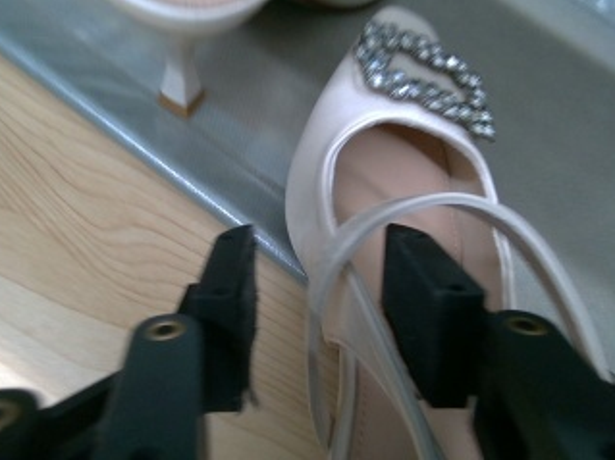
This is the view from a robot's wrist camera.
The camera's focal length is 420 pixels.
Operator: How far is pixel [457, 45] beyond pixel [240, 191] as seen from the camera?
Robot: roughly 0.056m
Operator: the depth at pixel [548, 230]?
Robot: roughly 0.204m
Operator: Checking: how far is pixel [482, 51] from my camera right now?
Robot: roughly 0.237m
Operator: What depth would a depth sensor at the camera report for pixel [450, 301]?
Robot: roughly 0.073m
